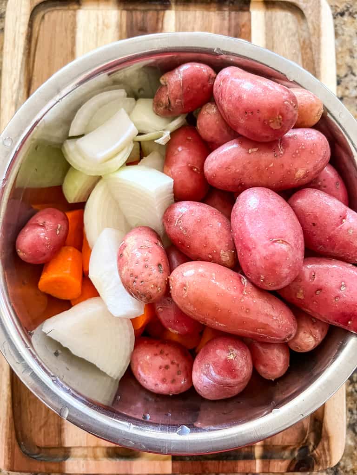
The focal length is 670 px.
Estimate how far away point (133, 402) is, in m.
0.432
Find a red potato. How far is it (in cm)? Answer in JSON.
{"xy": [268, 162], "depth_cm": 40.2}
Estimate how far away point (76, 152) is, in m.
0.436
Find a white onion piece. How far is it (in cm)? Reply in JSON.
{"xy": [95, 336], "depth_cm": 43.4}
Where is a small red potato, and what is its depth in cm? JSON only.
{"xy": [231, 302], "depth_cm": 38.8}
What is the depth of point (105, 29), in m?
0.485
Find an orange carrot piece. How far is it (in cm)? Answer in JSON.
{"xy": [62, 274], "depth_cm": 43.2}
